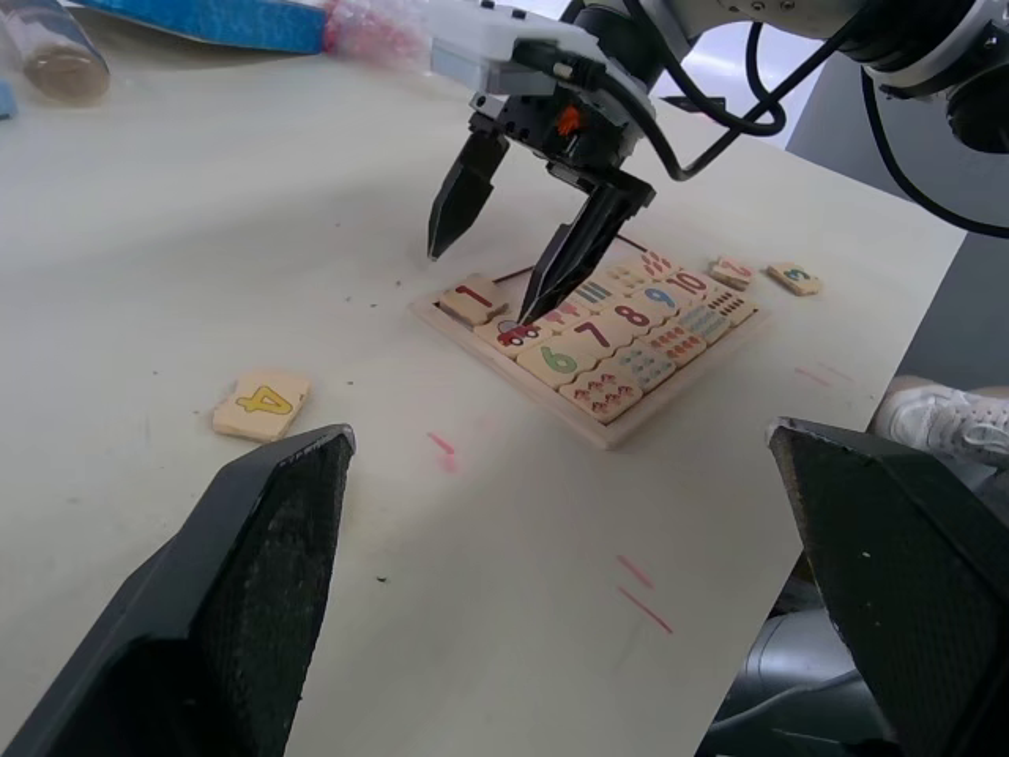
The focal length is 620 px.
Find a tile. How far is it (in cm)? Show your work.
Location: (264, 402)
Opposite edges: (228, 398), (297, 412)
Span in the image = √((297 - 228)² + (412 - 398)²) = 70 px
Physical span ≈ 2.7 cm
Distance from the camera = focal length × physical span / span in the image = 620 × 2.7 / 70 = 23.9 cm
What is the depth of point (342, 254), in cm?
34.8
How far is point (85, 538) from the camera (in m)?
0.185
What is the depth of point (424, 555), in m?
0.207
